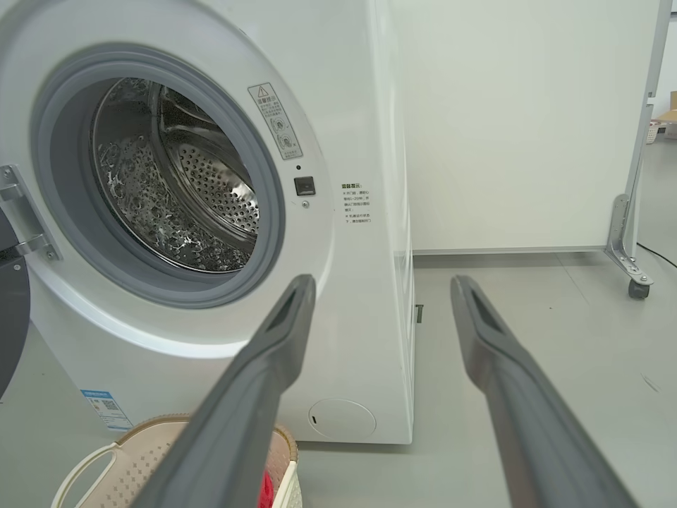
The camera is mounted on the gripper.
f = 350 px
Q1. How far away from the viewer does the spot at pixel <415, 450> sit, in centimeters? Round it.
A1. Approx. 57 cm

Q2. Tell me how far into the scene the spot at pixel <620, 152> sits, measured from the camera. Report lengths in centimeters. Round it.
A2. Approx. 87 cm

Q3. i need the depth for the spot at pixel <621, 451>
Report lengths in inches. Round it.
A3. Approx. 19 in

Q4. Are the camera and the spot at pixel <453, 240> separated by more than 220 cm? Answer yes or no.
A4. No

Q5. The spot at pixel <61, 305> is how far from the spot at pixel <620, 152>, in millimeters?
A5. Approx. 1268 mm

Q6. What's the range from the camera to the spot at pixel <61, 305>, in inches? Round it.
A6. Approx. 22 in

